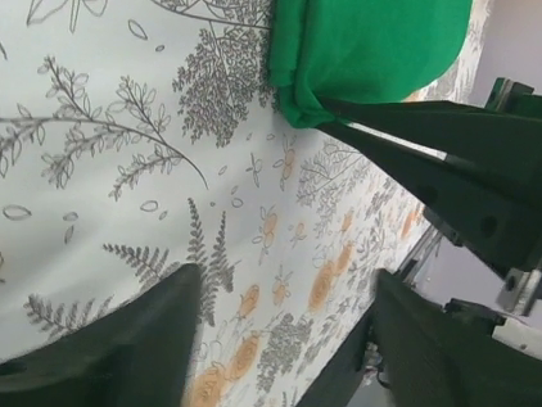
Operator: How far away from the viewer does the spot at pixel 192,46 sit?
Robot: It's about 17.4 cm away.
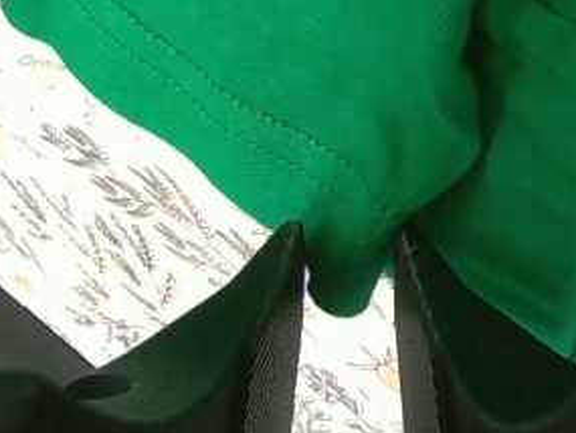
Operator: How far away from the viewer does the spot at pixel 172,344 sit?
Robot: It's about 9.1 cm away.
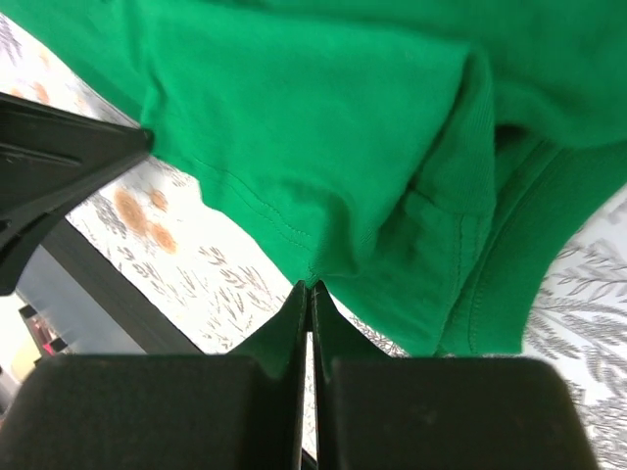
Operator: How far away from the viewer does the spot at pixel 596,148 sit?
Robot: It's about 10.6 cm away.
